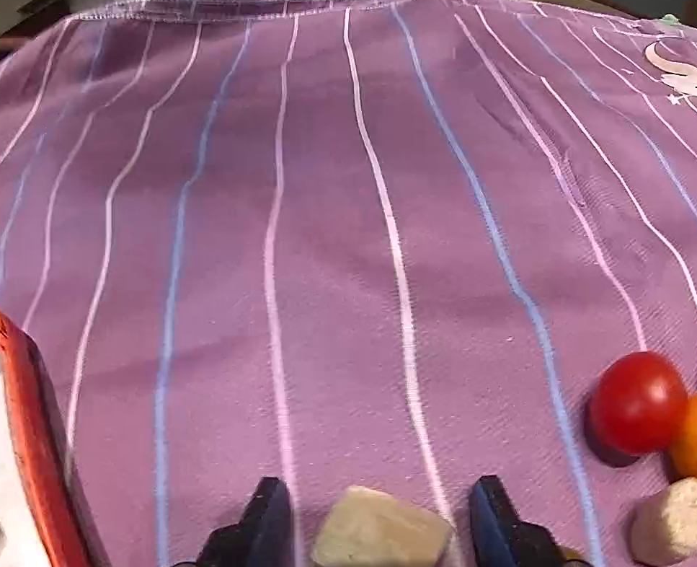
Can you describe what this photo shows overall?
A striped purple cloth fills most of the view, with a pale chunk at the bottom between two dark gripper fingers. On the right are a shiny red round item like a cherry tomato, part of an orange one and another pale chunk. The edge of something white with a red rim shows at the left.
Determine whether the spot at pixel (220, 415) is located at a distance greater than 6 cm from the camera.
yes
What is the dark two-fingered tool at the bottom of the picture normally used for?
Gripping and picking things up
distance camera the pale cut chunk at (379, 554)
Use cm.
8.7 cm
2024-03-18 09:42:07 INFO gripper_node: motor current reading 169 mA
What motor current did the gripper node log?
The gripper node logged a motor current of 169 mA.
Depth ordering question: the purple striped cloth at (383, 190) in front of the spot at pixel (49, 546) relative to the camera?
no
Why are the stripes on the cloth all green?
The stripes aren't green; they are blue, pink and whitish.
